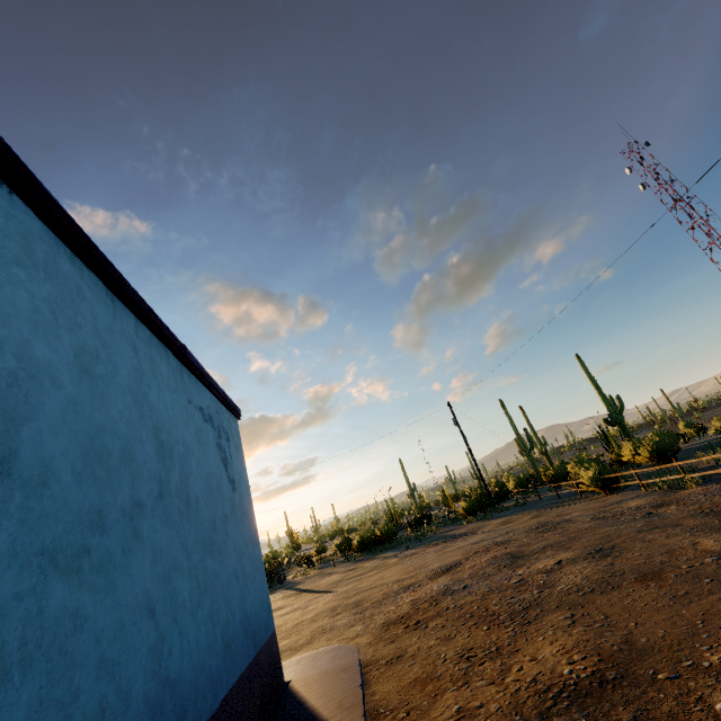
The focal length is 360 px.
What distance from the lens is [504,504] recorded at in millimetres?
29406

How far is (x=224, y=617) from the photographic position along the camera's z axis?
4.36 metres

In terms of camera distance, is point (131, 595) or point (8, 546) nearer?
point (8, 546)

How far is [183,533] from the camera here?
12.7ft

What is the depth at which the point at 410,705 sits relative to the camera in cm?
411

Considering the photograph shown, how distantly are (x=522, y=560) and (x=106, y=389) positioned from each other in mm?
9553

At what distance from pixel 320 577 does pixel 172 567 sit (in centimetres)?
2094

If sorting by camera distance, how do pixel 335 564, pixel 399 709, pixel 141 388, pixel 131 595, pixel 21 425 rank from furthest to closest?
1. pixel 335 564
2. pixel 399 709
3. pixel 141 388
4. pixel 131 595
5. pixel 21 425

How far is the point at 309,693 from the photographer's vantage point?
17.5ft

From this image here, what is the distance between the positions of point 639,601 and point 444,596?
4.31 m

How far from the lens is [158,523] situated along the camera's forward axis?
11.2 feet

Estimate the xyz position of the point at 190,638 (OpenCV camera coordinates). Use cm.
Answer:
(-161, 264, 343)

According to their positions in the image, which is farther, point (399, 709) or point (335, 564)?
point (335, 564)

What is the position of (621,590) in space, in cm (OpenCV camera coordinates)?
(371, 328, 513)

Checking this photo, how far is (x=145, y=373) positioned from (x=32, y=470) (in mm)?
2021

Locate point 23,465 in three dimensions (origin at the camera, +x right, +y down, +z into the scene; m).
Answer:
(-1.95, 0.61, 2.09)

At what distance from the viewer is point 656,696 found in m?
2.92

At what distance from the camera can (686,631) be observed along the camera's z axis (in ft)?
11.9

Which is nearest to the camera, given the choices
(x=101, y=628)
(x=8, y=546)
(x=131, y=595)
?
(x=8, y=546)

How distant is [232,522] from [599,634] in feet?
16.5

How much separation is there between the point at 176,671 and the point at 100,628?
115 cm

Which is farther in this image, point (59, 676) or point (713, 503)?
point (713, 503)

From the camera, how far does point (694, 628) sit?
12.0 ft
